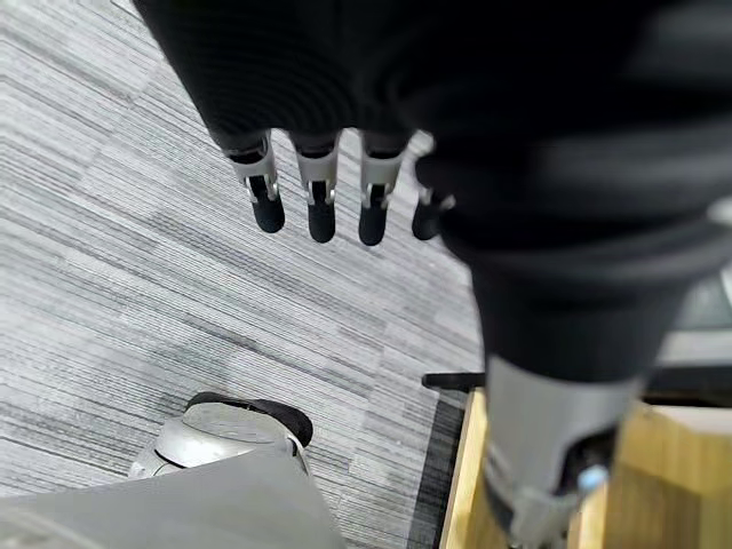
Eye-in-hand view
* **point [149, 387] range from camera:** 47.9 centimeters
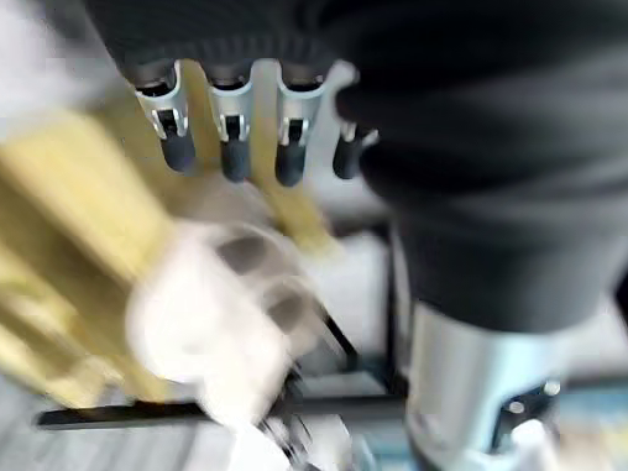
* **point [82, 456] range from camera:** 63.0 centimeters
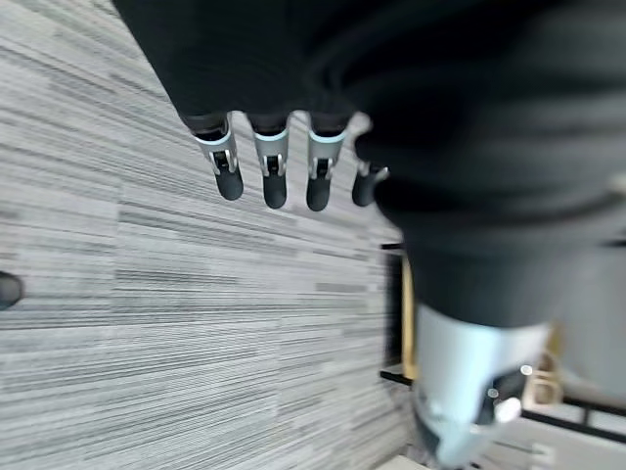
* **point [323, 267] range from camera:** 101.2 centimeters
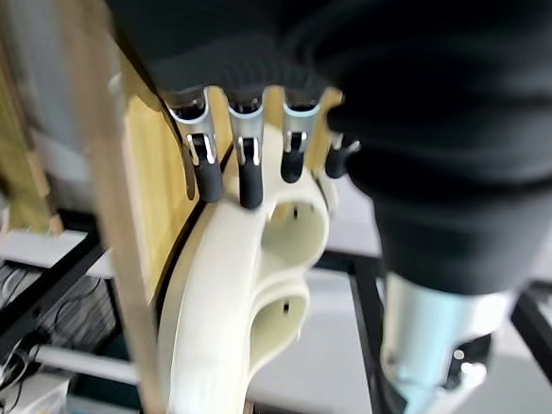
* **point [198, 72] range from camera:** 6.8 centimeters
